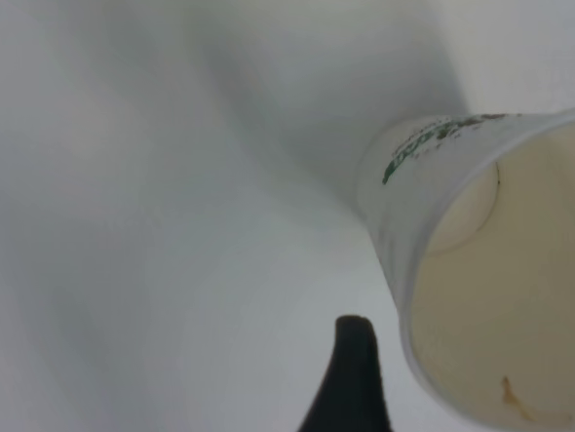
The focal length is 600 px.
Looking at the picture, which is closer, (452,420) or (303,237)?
(303,237)

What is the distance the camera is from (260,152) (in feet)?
0.877

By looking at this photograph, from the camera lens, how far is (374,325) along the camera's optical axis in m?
0.296

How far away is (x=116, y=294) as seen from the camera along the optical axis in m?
0.278

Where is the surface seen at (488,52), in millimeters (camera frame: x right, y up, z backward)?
(89, 73, -266)

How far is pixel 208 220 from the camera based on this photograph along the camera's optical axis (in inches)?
10.75

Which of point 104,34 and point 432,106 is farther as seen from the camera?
point 432,106

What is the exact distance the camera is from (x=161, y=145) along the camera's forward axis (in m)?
0.262

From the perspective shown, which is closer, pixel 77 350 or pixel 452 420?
pixel 77 350

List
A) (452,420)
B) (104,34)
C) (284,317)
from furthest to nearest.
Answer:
(452,420), (284,317), (104,34)

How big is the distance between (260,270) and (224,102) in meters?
0.080

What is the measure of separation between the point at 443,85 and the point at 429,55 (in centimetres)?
1.5

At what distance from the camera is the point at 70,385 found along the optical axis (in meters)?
0.287

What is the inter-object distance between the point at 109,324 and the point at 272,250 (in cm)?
8.4

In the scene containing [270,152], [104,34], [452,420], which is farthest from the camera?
[452,420]

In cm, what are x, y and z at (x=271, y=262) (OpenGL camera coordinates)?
(-0.8, -2.2, -28.2)

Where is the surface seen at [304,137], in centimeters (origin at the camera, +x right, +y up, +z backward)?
(0.8, 3.5, -26.8)

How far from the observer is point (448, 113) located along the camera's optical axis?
0.271 m

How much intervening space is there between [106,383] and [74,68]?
0.481 feet

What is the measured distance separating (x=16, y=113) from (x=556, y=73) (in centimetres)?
23.6

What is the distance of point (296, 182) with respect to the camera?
273 mm

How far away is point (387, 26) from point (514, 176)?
0.083 meters

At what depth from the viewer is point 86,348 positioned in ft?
0.929
